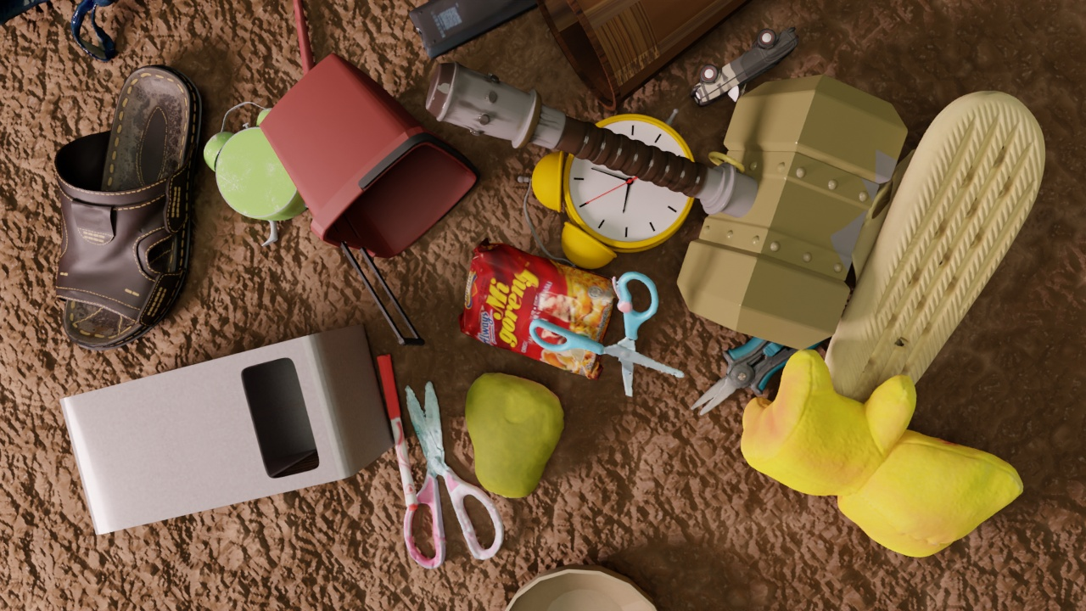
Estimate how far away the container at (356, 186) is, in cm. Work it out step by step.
Edge pixels: (330, 54), (405, 316)
Real size across the view ≈ 22.0 cm
Size in the image = √((405 - 330)² + (316 - 54)²) = 273 px
Focal length ≈ 780 px
Depth = focal length × real size / size in the image = 780 × 22.0 / 273 = 62.9 cm
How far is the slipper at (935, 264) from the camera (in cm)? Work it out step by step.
Edge pixels: (1012, 95), (845, 396)
Real size across the view ≈ 27.3 cm
Size in the image = √((1012 - 845)² + (396 - 95)²) = 344 px
Depth = focal length × real size / size in the image = 780 × 27.3 / 344 = 61.9 cm
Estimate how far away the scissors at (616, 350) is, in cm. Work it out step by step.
Edge pixels: (530, 336), (656, 289)
Real size across the view ≈ 10.8 cm
Size in the image = √((656 - 530)² + (336 - 289)²) = 134 px
Depth = focal length × real size / size in the image = 780 × 10.8 / 134 = 62.9 cm
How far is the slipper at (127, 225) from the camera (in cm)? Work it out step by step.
Edge pixels: (138, 68), (113, 348)
Real size across the view ≈ 25.1 cm
Size in the image = √((138 - 113)² + (348 - 68)²) = 281 px
Depth = focal length × real size / size in the image = 780 × 25.1 / 281 = 69.7 cm
